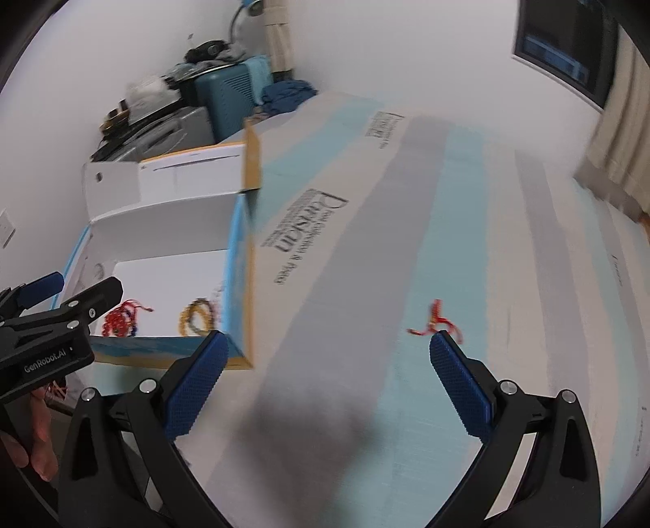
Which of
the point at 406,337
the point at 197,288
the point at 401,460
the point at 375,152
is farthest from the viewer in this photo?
the point at 375,152

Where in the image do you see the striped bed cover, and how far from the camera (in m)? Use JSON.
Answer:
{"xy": [406, 243], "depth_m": 0.466}

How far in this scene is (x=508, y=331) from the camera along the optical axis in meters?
0.341

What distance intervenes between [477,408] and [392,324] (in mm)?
298

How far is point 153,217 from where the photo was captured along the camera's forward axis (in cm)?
34.8

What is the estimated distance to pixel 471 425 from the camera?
0.210 feet

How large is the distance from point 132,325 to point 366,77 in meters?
1.185

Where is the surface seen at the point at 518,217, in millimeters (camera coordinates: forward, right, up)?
(545, 516, 130)

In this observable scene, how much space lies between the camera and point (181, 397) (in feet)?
0.208

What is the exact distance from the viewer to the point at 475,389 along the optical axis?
6.7cm

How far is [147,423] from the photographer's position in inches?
1.74

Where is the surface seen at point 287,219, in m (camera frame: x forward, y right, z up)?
(0.498, -0.091, 0.092)

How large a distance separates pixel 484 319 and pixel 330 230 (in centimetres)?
32.8

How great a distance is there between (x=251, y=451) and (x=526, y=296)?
0.541 m

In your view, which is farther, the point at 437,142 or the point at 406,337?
the point at 437,142

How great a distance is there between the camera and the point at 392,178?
2.013 feet

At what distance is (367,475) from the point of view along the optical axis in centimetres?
22.2

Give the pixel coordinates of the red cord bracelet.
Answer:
(434, 320)

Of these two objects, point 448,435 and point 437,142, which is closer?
point 448,435
